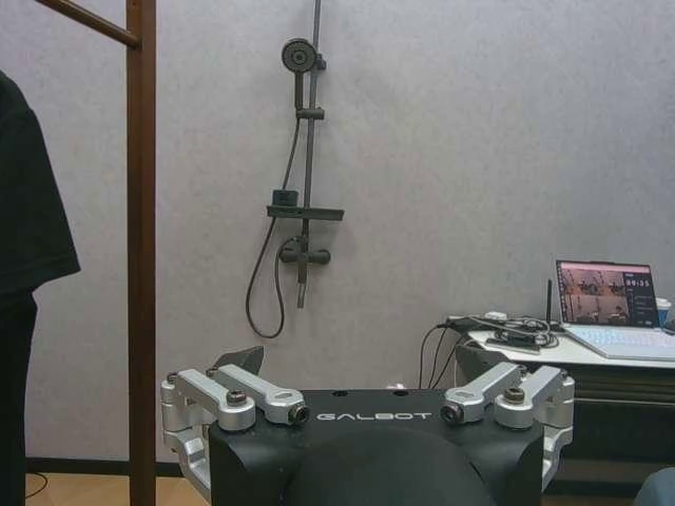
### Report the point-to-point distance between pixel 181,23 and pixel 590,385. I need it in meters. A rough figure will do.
roughly 1.8m

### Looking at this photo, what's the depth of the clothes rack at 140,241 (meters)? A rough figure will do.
roughly 0.8m

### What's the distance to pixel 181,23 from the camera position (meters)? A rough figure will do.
roughly 1.5m

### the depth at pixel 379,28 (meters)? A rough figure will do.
roughly 1.6m

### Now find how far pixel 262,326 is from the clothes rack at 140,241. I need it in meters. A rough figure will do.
roughly 0.9m

